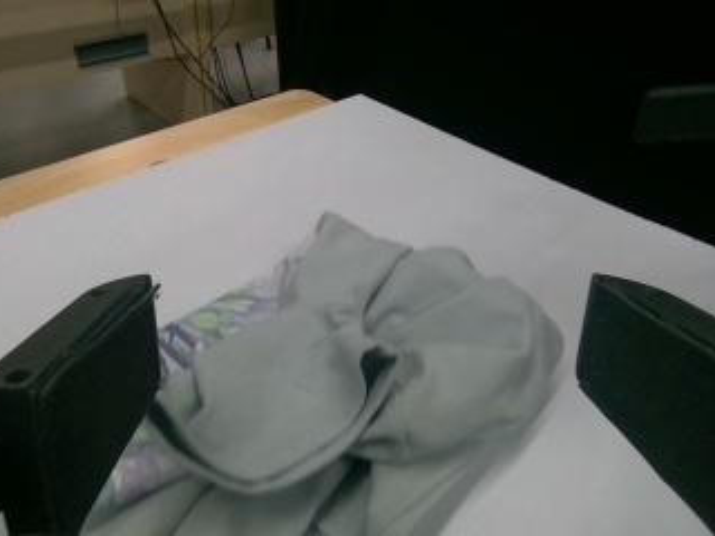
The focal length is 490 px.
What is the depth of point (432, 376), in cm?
21.7
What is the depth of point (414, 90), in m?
0.907
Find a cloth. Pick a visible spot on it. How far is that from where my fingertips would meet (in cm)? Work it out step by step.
Where the fingertips would meet: at (356, 300), depth ≈ 11.4 cm
Cloth: at (329, 418), depth ≈ 20.4 cm
Forward = object depth − fingertip depth = 20.4 − 11.4 = 9.0 cm
Right of the fingertips ≈ -0.4 cm
Down from the fingertips ≈ 5.6 cm
Total distance = √(forward² + right² + down²) = √(9.0² + (-0.4)² + 5.6²) = 10.6 cm
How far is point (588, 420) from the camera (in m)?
0.255
